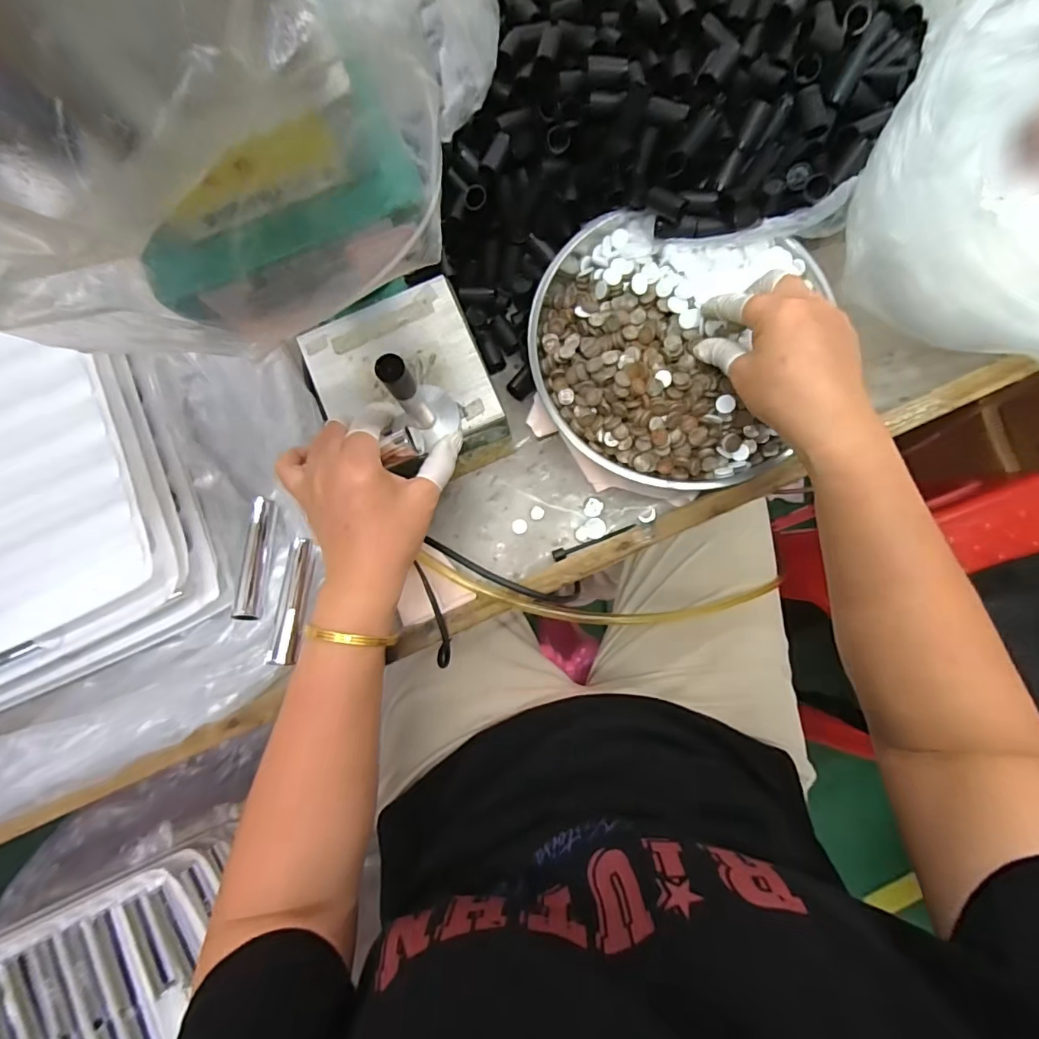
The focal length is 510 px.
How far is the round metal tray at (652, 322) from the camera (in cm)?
39.3
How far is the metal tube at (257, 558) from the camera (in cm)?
38.2
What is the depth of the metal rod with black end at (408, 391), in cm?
32.2
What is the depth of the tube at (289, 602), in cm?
37.3
